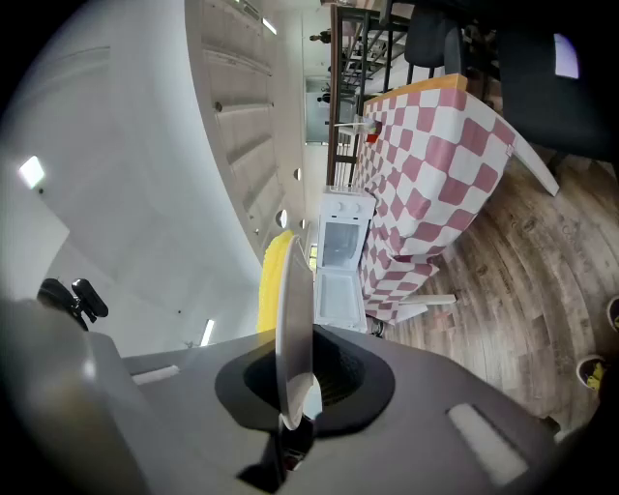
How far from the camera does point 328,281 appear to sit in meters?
0.781

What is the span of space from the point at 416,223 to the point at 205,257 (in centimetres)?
329.5

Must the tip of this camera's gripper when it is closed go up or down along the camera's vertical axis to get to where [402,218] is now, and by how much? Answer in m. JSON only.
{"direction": "up", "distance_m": 0.152}

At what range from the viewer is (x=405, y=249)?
1.339ft

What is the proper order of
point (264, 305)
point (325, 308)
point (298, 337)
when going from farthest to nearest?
1. point (325, 308)
2. point (264, 305)
3. point (298, 337)

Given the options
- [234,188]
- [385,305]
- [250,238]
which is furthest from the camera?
[250,238]

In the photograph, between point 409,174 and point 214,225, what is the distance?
232.4 cm

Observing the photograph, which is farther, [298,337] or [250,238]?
[250,238]

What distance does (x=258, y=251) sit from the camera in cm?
257.7

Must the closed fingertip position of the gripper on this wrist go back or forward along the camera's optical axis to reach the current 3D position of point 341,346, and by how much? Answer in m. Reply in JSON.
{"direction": "back", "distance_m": 0.033}

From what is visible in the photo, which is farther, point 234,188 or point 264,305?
point 234,188

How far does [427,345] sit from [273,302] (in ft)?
4.913

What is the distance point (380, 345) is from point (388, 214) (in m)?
0.515

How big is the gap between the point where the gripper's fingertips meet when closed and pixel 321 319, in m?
0.549

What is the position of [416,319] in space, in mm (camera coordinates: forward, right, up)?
(1148, 1024, -655)

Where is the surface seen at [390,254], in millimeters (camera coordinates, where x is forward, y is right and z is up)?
(456, 271, -11)

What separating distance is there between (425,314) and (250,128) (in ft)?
17.102

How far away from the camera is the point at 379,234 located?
543 mm

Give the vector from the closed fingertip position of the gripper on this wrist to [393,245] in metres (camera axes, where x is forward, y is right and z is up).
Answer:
(0.331, 0.278, 0.074)

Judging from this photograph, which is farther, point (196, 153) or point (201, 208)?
point (201, 208)

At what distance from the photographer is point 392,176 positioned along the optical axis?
44.2 cm

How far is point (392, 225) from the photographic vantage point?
0.453 meters

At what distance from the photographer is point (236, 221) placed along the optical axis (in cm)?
186.3

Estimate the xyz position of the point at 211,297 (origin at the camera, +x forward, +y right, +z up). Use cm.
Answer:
(281.0, -218.4, -101.8)

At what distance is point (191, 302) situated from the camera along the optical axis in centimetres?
237.2

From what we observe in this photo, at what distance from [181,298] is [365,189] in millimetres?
3323

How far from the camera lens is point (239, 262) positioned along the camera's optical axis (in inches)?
104.78
